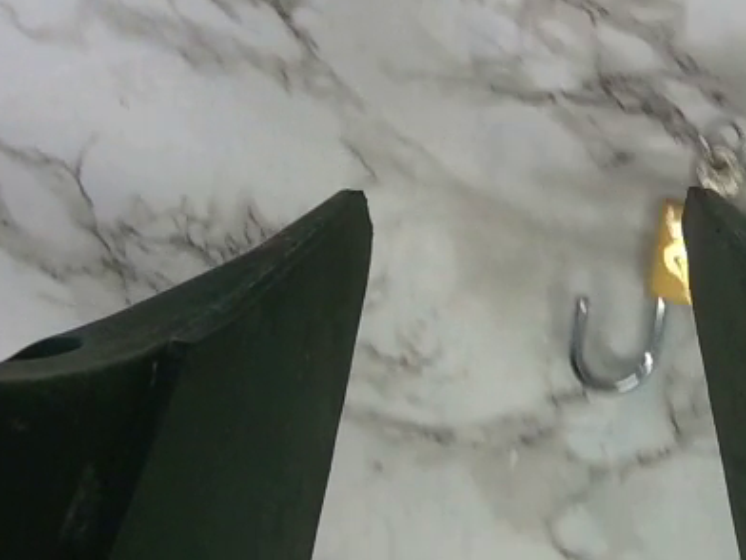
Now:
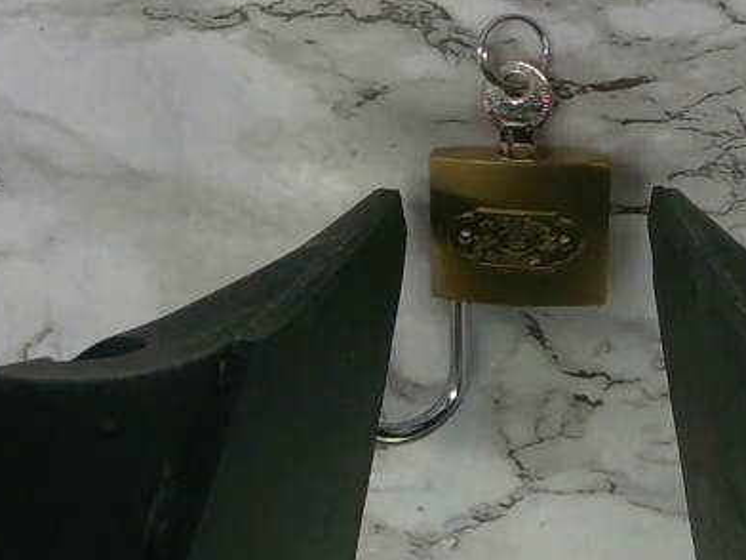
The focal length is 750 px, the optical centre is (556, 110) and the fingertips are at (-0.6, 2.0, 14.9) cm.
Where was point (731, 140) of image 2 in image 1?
out of view
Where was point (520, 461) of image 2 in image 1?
[677, 424]
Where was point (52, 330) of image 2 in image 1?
[385, 280]
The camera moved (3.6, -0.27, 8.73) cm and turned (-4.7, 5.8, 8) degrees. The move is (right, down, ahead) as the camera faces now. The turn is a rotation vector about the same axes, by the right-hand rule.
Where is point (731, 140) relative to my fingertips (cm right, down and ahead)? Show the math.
Same point in image 1: out of view, so can't triangulate
Estimated depth ≈ 15.8 cm
Right of the camera = (x - centre x) · depth / focal length = (731 - 556) · 15.8 / 750 = 3.7 cm
Down from the camera = (y - centre y) · depth / focal length = (140 - 110) · 15.8 / 750 = 0.6 cm
From the fingertips = (right, down, depth) - fingertips = (3.7, 0.6, 15.8) - (-0.6, 2.0, 14.9) = (4.3, -1.4, 0.9) cm
Between the fingers? no
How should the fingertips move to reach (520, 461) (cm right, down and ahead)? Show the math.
Same point in image 1: (677, 424)
Lens distortion: small
Without the rotation = (677, 424) rotated by (4.7, -5.8, -8) degrees = (634, 337)
Parallax in y = 337 - 461 = -124 px
Pixels from centre = 337 - 110 = 227 px
Depth = (focal length · move down - pixels from centre · move ahead) / parallax = (750 · (-0.27) - 227 · 8.73) / (-124) = (-202.5 - 1981.71) / (-124) = -2184.21 / (-124) = 17.6 cm
Right of the camera = (x - centre x) · depth / focal length = (520 - 556) · 17.6 / 750 = -0.8 cm
Down from the camera = (y - centre y) · depth / focal length = (461 - 110) · 17.6 / 750 = 8.2 cm
From the fingertips = (right, down, depth) - fingertips = (-0.8, 8.2, 17.6) - (-0.6, 2.0, 14.9) = (-0.2, 6.2, 2.7) cm
Between the fingers? no
